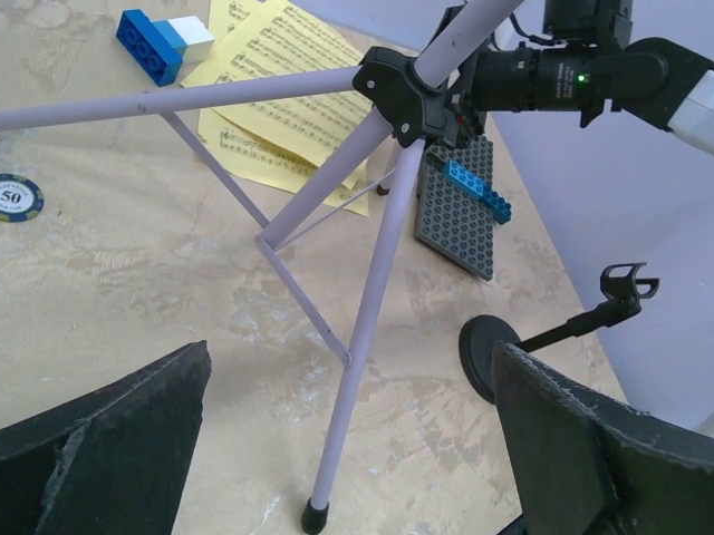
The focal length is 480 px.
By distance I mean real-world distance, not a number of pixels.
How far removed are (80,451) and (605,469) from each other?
8.8 cm

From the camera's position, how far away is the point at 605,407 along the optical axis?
3.52 inches

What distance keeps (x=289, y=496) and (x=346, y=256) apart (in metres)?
0.248

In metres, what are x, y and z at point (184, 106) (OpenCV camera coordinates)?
(-0.108, -0.101, 0.305)

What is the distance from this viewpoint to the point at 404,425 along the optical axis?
47.5 cm

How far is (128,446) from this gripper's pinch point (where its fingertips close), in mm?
67

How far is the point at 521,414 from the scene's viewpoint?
0.116 meters

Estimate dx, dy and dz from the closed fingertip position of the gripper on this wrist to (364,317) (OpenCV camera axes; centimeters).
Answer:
(0.7, 0.7, 16.2)

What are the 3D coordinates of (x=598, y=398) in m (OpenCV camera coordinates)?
(0.049, 0.027, 0.095)

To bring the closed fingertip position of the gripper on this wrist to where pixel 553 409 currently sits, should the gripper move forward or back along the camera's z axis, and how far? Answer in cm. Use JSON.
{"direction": "back", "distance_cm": 5.3}

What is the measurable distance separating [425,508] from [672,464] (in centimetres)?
44.1

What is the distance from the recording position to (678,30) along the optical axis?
0.670 meters

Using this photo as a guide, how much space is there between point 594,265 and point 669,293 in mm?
122

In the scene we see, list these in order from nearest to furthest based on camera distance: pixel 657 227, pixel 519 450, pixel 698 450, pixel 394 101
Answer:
pixel 698 450 → pixel 519 450 → pixel 394 101 → pixel 657 227

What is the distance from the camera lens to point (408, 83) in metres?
0.262

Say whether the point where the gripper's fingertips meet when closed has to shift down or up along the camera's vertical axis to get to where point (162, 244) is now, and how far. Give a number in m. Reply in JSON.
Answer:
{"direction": "up", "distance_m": 0.045}

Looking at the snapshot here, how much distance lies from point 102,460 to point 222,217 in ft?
1.268

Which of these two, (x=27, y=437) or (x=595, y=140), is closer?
(x=27, y=437)

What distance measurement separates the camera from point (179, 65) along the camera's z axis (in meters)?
0.472

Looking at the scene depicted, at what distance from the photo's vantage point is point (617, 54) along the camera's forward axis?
367 millimetres

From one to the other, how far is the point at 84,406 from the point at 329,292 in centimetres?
39.9

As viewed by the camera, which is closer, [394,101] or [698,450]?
[698,450]

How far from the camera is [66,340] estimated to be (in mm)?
340

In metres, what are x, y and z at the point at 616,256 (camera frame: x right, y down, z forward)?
(0.423, -0.017, 0.761)

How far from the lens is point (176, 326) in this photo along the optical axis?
389 millimetres

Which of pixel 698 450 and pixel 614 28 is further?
pixel 614 28

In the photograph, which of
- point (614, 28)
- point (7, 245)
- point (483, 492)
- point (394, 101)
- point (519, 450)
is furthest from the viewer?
point (483, 492)
